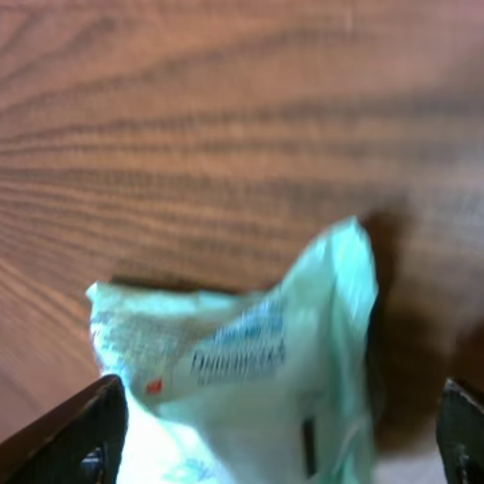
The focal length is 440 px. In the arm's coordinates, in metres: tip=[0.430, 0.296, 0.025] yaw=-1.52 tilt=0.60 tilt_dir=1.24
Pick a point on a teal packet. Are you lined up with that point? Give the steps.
Teal packet: pixel (237, 367)
Spot straight below the gripper: (309, 373)
Error right in the image ~ -0.019 m
Error up in the image ~ -0.001 m
Image right, in the arm's axes = (cos(yaw), sin(yaw)) = (cos(-1.52), sin(-1.52)) = (0.051, -0.999)
Image up, in the arm's axes = (-sin(yaw), cos(yaw)) = (0.999, 0.051)
Move = error right * image right + error up * image up = -0.019 * (0.051, -0.999) + (-0.001) * (0.999, 0.051) = (-0.002, 0.019) m
Target = tip + move = (0.430, 0.296) + (-0.002, 0.019) = (0.428, 0.315) m
Distance to move = sqrt((-0.002)**2 + 0.019**2) = 0.019 m
Lined up (within 0.02 m)? 0.019 < 0.02, so yes
